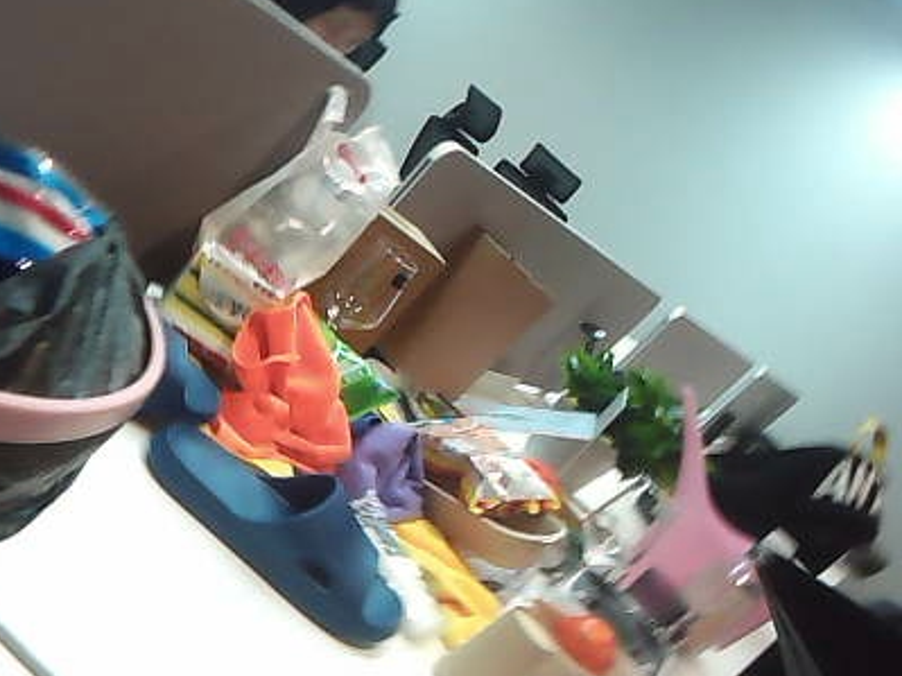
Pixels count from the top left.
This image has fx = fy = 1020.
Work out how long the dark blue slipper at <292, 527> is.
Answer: Around 26.1 cm.
